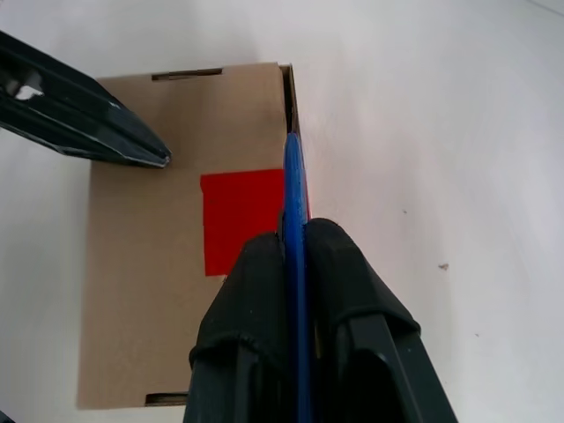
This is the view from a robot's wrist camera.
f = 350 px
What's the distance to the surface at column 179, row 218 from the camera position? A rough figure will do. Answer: 139 mm
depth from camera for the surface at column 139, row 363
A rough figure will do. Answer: 124 mm
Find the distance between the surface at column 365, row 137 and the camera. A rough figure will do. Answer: 217 mm
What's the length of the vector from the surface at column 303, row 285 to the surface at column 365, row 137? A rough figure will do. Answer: 167 mm
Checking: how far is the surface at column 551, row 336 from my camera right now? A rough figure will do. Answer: 186 mm
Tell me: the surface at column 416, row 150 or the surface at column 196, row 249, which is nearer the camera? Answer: the surface at column 196, row 249
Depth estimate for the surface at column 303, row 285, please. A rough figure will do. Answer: 70 mm
